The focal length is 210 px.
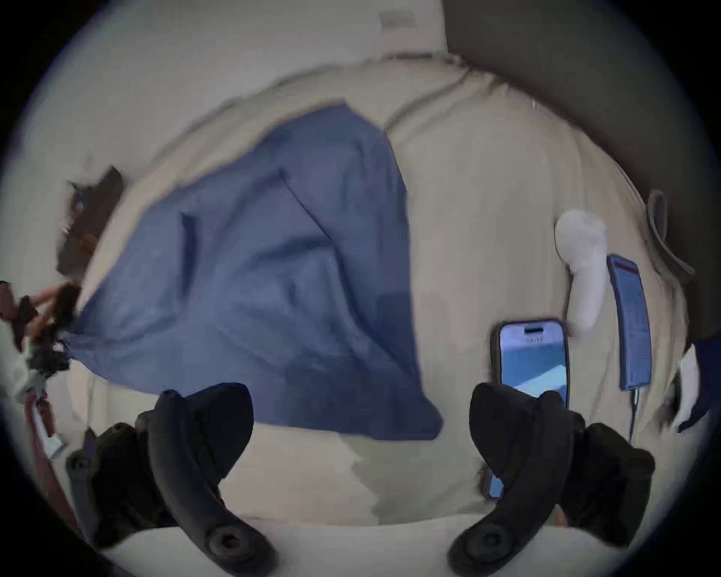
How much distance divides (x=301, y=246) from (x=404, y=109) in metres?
0.282

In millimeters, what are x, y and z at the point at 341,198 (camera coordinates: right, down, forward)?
(-20, -93, 207)

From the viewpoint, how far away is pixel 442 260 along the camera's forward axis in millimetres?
170

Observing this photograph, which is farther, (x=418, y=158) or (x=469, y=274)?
(x=418, y=158)

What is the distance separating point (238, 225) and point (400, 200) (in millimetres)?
188

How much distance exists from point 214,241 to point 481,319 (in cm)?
29.9

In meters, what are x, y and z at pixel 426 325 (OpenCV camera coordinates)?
(0.053, 0.029, 0.165)

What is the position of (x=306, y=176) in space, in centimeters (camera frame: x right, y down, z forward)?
(-6.3, -13.1, 22.3)

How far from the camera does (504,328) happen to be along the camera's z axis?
14.8cm

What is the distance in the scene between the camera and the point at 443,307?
6.41 inches

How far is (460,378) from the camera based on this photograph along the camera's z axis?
14.8 cm

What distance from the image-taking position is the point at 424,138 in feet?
0.725

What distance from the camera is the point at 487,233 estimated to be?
6.51 inches

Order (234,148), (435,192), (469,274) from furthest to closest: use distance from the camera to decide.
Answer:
(234,148) → (435,192) → (469,274)

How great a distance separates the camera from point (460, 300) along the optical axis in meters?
0.158

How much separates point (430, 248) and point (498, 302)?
0.073 m

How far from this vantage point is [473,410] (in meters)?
0.089

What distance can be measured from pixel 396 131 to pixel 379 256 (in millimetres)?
193

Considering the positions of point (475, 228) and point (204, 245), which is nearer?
point (475, 228)

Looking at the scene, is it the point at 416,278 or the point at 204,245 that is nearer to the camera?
the point at 416,278

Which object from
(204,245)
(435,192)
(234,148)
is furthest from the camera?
(234,148)

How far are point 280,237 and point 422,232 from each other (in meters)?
0.141

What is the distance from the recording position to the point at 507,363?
0.141 metres
